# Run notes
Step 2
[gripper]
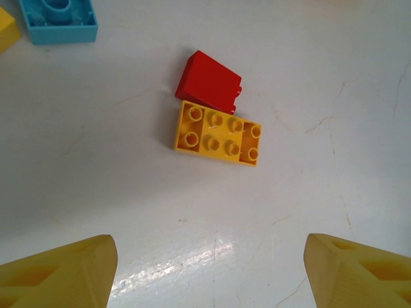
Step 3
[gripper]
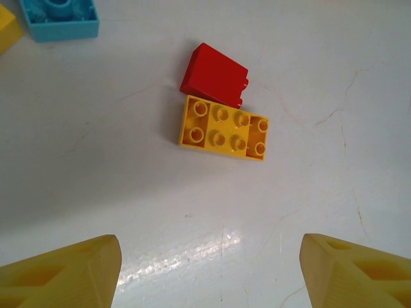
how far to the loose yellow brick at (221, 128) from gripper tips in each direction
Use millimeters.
8 mm to the right, 16 mm up, 85 mm forward

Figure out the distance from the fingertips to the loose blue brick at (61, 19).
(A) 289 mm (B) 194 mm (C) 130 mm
(C)

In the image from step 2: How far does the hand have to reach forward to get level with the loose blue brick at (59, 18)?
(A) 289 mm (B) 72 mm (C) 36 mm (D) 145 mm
(B)

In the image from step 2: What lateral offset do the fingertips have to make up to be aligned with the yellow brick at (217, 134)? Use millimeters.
6 mm to the right

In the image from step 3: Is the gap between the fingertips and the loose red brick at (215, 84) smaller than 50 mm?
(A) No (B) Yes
(A)

